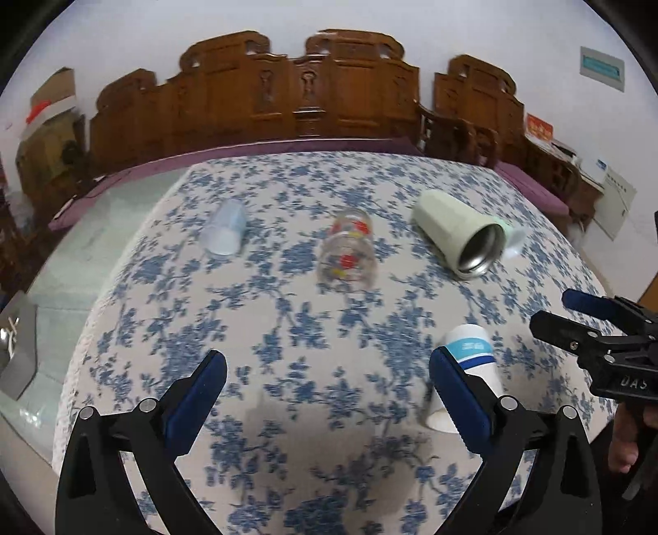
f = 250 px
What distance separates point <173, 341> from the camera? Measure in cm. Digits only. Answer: 23.7
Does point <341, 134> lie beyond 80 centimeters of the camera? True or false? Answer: True.
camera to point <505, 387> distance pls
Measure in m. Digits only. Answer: 0.205
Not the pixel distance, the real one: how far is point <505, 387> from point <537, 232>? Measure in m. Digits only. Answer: 0.433
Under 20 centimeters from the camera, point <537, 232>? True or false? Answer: False.
